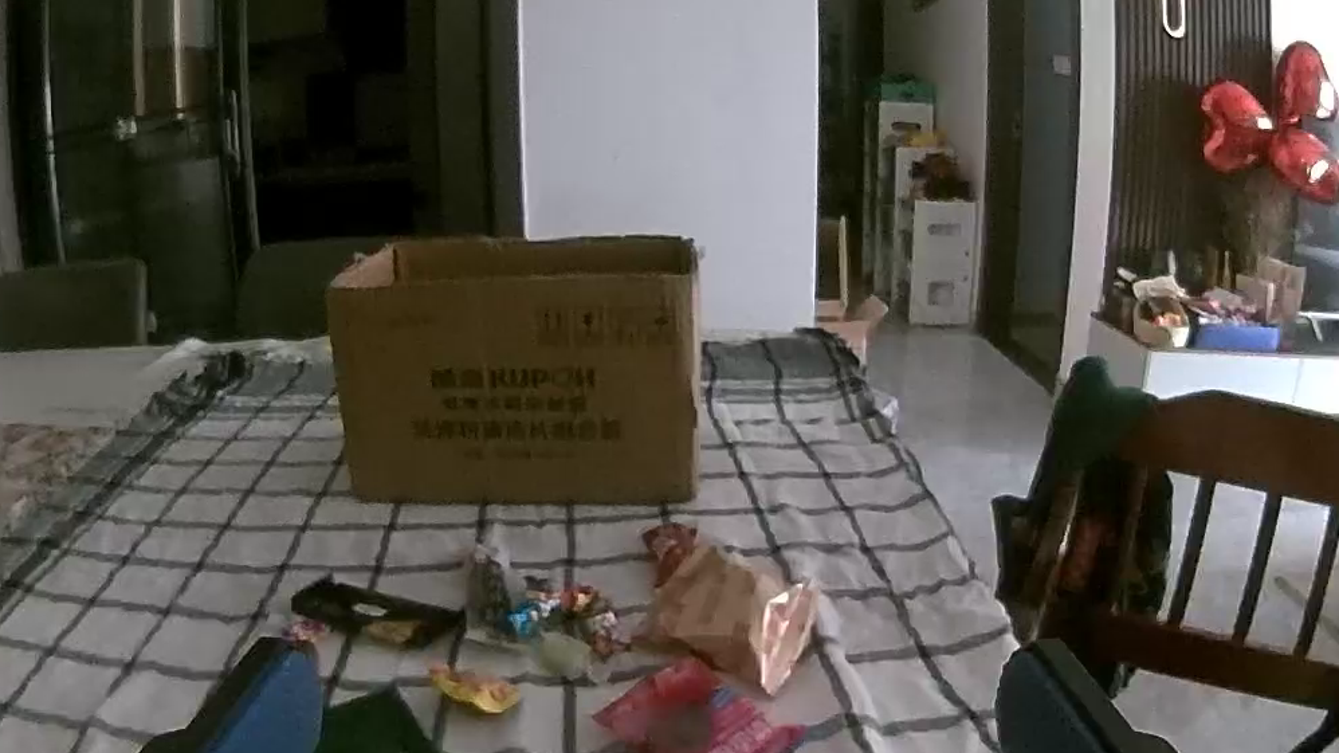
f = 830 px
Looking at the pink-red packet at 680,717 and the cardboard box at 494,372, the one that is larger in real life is the cardboard box.
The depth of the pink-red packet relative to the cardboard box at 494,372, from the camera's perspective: closer.
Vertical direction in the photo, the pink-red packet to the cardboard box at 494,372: up.
